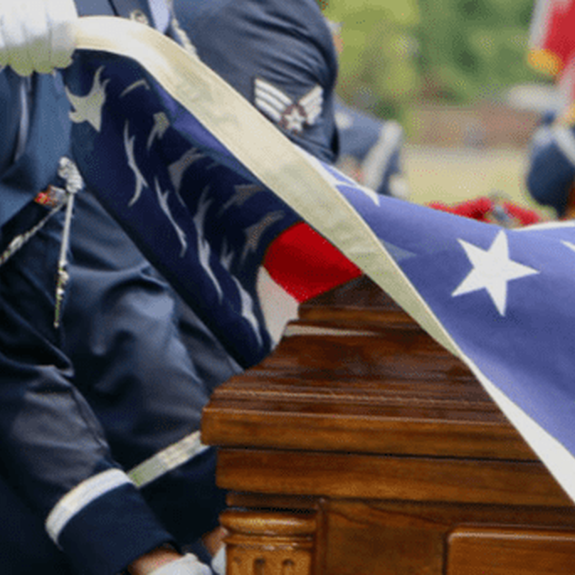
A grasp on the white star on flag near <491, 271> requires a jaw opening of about 0.09 m.
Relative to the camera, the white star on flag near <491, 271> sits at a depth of 1.82 m.
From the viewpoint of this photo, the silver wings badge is 2.30 m away.
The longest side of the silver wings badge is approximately 0.09 m.
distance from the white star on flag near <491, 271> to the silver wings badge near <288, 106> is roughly 0.59 m
